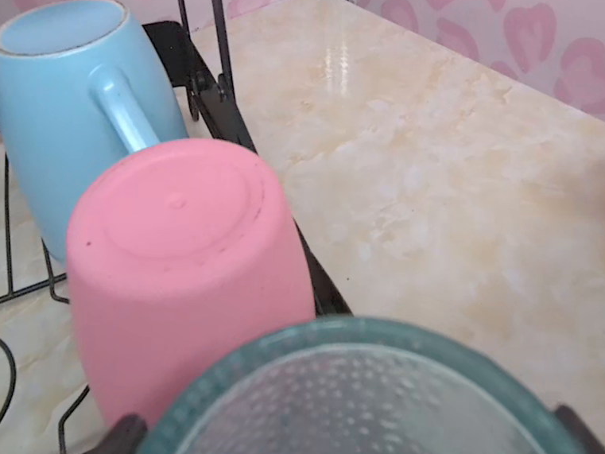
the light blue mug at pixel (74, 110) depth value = 22 centimetres.
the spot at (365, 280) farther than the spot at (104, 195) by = 14 centimetres.
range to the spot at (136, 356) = 14 centimetres.
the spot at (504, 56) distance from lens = 49 centimetres.
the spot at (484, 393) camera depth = 7 centimetres.
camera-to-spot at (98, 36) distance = 22 centimetres.
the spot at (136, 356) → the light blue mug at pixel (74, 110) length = 11 centimetres.
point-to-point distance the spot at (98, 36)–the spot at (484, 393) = 20 centimetres.
